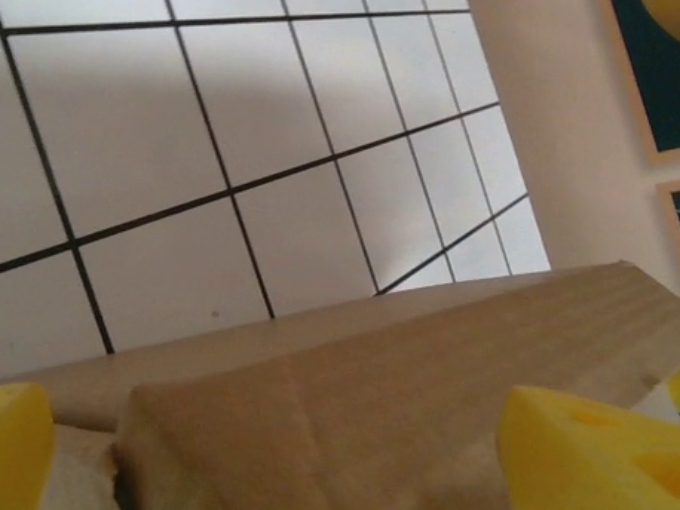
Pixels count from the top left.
If I want the fingers aimed exactly at the cardboard at <349, 445>, how do I shift them without going forward in m? Adjust 0.013 m right and 0.013 m down.
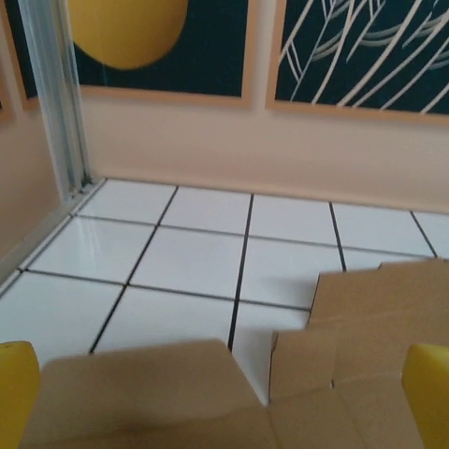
If I want the fingers aimed exactly at the cardboard at <182, 395>, how do I shift them without going forward in m? Adjust 0.023 m left and 0.132 m down.
